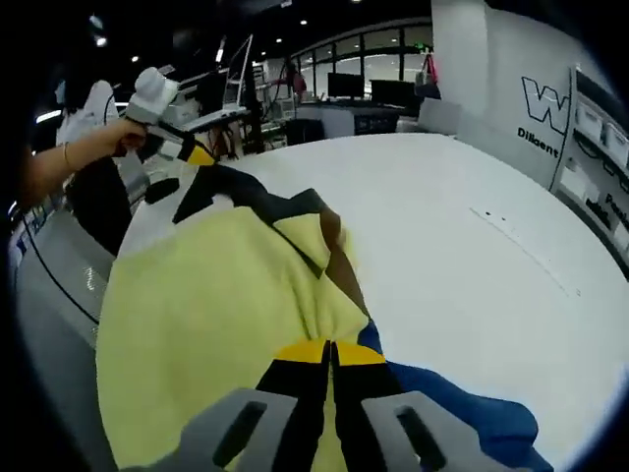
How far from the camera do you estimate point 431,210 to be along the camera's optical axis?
0.271 meters

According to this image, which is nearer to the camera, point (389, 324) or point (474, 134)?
point (389, 324)

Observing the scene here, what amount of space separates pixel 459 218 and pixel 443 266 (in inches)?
4.49

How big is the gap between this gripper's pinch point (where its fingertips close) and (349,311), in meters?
0.016

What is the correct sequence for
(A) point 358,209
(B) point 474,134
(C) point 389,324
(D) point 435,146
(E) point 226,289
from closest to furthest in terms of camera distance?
(C) point 389,324
(E) point 226,289
(A) point 358,209
(D) point 435,146
(B) point 474,134

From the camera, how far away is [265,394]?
0.055 m

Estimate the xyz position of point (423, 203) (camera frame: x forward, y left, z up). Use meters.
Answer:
(0.286, -0.148, 0.065)

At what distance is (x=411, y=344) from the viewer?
0.137 metres

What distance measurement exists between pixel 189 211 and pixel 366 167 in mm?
337

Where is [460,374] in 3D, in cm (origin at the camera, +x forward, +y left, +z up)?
(11.1, -10.3, -9.8)

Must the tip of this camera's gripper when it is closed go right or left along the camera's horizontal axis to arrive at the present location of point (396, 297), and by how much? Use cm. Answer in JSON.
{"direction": "right", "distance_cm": 5.0}

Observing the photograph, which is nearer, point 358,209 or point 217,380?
point 217,380

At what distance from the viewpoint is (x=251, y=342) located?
0.139 meters

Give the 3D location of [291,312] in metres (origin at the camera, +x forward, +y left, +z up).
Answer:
(0.152, 0.026, -0.051)

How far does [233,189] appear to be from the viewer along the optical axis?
0.308m

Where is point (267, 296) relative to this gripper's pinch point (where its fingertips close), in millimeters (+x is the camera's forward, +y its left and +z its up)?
(36, 59, 14)

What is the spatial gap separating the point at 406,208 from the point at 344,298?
0.598ft

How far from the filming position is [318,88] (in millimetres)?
4235

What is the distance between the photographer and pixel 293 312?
0.499ft

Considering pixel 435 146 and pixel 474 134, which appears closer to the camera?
pixel 435 146

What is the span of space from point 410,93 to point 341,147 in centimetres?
286.7

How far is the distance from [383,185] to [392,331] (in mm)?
251

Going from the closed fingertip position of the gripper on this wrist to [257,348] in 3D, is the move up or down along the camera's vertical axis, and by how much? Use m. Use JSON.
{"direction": "down", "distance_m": 0.021}

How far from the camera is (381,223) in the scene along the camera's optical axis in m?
0.248

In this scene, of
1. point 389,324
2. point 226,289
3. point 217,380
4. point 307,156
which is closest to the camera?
point 217,380

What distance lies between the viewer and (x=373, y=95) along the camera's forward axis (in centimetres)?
287.4

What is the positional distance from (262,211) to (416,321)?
21.1cm
